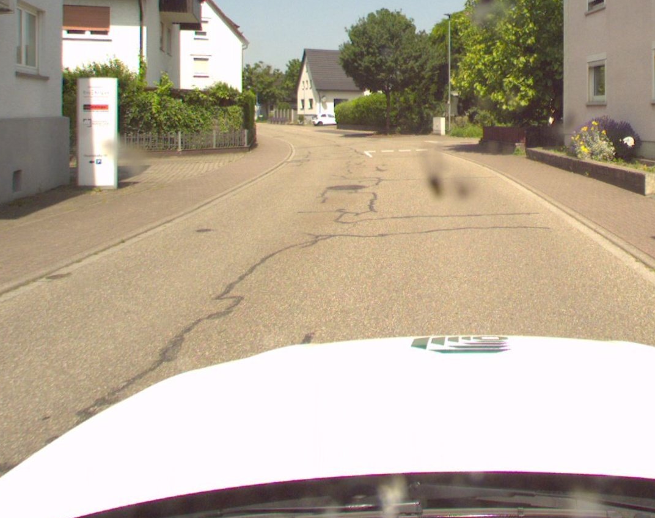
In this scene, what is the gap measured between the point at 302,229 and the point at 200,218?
7.01 ft

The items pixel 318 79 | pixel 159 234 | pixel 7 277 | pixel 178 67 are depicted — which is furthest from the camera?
pixel 318 79

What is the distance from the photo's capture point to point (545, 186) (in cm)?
1141

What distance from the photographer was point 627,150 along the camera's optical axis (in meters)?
12.9

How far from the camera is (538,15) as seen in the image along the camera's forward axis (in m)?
18.6

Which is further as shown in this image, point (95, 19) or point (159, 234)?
point (95, 19)

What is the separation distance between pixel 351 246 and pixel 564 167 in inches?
347

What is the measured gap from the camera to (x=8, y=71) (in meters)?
11.2

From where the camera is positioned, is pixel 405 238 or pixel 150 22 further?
pixel 150 22

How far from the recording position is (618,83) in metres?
13.7

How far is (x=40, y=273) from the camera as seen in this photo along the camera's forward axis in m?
6.94

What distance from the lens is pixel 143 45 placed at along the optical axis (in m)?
25.1

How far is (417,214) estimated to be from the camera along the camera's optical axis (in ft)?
30.7

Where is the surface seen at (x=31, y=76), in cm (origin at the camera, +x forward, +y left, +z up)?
(1246, 562, 358)

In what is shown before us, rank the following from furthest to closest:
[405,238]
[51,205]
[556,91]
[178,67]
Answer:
[178,67]
[556,91]
[51,205]
[405,238]

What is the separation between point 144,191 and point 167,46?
68.0 ft

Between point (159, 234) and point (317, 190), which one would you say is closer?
point (159, 234)

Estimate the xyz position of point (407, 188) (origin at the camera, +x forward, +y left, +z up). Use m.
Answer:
(12.54, -1.72, 1.44)

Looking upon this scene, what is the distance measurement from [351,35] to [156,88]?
16723 mm

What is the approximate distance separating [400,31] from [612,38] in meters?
22.3

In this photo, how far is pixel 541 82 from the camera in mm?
18398

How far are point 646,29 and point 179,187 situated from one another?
443 inches

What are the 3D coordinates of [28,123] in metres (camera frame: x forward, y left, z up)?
(12.05, 5.38, 2.57)
